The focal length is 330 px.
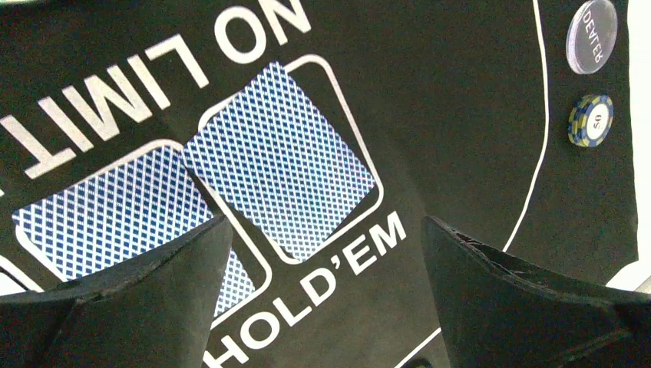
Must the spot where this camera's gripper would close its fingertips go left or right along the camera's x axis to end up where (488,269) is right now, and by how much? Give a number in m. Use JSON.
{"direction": "right", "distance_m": 0.044}

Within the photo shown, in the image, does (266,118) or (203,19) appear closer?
(203,19)

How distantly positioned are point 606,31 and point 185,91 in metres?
0.295

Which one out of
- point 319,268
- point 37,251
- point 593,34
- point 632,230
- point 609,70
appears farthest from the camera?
point 632,230

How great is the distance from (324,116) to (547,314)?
0.425 feet

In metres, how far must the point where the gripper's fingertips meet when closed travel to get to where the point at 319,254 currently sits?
0.044

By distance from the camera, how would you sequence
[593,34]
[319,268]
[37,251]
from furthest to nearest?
[593,34] > [319,268] > [37,251]

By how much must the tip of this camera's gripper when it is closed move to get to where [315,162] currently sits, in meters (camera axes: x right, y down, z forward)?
(-0.004, -0.029, 0.023)

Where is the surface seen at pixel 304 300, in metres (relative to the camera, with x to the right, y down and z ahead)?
(-0.014, 0.067, 0.191)

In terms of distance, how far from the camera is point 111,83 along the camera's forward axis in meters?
0.126

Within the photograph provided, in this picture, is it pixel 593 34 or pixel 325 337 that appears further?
pixel 593 34

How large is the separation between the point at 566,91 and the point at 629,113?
97mm

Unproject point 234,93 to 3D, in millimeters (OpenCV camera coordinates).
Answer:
(-42, -41, 147)

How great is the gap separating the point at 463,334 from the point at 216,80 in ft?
0.445

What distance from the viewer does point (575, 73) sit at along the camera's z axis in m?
0.246

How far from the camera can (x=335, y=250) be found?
192 millimetres

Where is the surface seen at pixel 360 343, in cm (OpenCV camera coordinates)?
(2.2, 10.6, 21.9)

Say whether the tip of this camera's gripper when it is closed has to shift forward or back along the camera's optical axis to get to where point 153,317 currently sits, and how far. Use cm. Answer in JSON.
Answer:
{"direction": "back", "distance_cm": 6.4}

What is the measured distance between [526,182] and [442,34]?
0.139 m

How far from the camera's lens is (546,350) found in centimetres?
6.3

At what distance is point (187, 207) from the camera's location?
5.93 inches

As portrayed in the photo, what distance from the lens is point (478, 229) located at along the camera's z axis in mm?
243

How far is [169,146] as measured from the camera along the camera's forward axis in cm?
14.1

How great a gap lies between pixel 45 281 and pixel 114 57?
95 mm

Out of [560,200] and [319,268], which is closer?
[319,268]

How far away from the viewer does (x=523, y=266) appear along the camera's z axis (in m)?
0.089

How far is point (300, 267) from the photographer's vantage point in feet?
0.606
